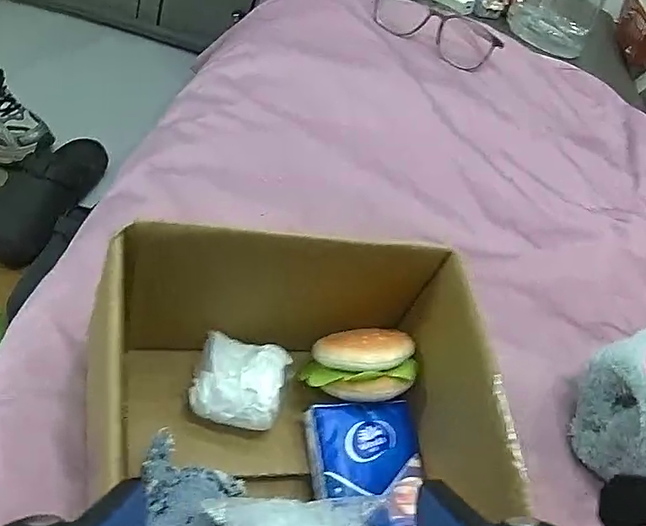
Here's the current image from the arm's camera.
What's the depth of the spot at pixel <304, 261> in this frame? Answer: about 275mm
How much farther from the viewer is the spot at pixel <141, 153> than the spot at pixel <241, 440>? Answer: about 132mm
What is the distance between the camera and the spot at pixel <18, 118>? Answer: about 939mm
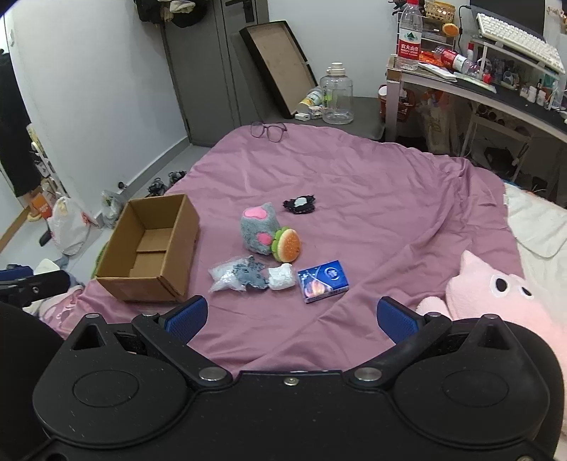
What's the depth of the spot at pixel <184, 34> in this frame? Answer: about 1148mm
How much farther from the viewer is the spot at pixel <142, 174> than the spot at pixel <131, 45>? Answer: about 436mm
What is the distance between the camera and the spot at pixel <477, 80>? Answer: about 563mm
